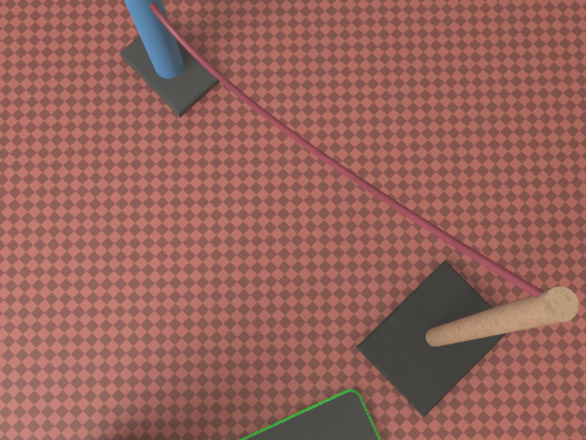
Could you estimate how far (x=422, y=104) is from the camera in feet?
2.694

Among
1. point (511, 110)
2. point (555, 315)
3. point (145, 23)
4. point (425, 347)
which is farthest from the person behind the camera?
point (511, 110)

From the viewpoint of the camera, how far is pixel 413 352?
30.02 inches

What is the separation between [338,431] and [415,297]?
14.0cm

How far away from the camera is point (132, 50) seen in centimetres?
81.5

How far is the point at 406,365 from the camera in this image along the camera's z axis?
2.495 feet

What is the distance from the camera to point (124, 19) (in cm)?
83.6

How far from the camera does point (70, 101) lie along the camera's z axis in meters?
0.821

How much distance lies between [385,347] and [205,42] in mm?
346

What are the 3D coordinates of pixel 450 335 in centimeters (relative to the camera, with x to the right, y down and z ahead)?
(12.2, 8.9, 64.8)

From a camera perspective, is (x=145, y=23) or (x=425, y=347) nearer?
(x=145, y=23)

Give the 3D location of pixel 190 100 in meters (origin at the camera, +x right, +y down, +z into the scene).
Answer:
(-0.098, -0.115, 0.806)

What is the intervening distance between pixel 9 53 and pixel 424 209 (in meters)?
0.436

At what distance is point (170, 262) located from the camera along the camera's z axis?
2.599 ft

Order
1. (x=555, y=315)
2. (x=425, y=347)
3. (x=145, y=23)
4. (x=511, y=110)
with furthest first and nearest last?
(x=511, y=110) → (x=425, y=347) → (x=145, y=23) → (x=555, y=315)

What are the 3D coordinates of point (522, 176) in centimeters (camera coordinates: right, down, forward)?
(22.1, -4.2, 80.8)

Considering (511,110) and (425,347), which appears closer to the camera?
(425,347)

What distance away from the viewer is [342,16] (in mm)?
838

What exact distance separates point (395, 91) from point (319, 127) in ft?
0.275

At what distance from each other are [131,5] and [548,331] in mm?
472

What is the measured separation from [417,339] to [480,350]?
0.057 m

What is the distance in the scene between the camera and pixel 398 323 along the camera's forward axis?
2.517ft

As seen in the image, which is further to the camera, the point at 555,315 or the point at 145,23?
the point at 145,23
